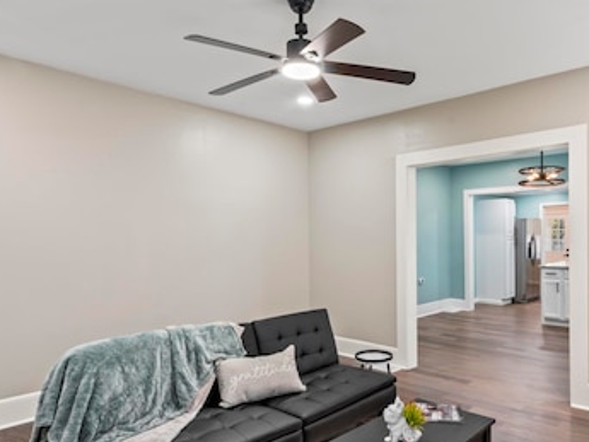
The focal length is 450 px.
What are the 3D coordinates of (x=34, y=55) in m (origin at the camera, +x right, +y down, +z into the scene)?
(-2.00, -1.30, 3.92)

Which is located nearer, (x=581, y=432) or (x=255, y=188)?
(x=581, y=432)

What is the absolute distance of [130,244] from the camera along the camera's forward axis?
179 inches

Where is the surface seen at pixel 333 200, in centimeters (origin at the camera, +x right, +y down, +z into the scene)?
(54, -26, 576)

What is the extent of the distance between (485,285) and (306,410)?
7088 millimetres

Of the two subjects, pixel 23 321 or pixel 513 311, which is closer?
pixel 23 321

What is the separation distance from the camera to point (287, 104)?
4.88m

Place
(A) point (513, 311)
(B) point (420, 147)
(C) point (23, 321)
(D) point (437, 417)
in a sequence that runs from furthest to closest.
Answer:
(A) point (513, 311), (B) point (420, 147), (C) point (23, 321), (D) point (437, 417)

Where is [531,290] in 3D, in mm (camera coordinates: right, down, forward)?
(5238, 1543, 9196)

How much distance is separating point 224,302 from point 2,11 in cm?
320

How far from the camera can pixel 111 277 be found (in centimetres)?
442

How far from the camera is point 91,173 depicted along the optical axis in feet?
14.3

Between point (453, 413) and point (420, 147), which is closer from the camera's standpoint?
point (453, 413)

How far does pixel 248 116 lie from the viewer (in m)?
5.44

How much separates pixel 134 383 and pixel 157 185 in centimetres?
239

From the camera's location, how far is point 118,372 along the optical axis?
2.74 metres

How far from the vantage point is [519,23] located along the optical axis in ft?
9.43

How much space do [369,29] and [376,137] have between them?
7.35 ft

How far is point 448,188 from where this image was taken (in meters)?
8.20

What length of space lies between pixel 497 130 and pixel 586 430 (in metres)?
2.68

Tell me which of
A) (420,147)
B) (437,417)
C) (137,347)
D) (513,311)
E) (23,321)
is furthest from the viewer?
(513,311)

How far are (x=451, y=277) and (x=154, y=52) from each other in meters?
6.59

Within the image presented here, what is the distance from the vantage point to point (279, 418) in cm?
273
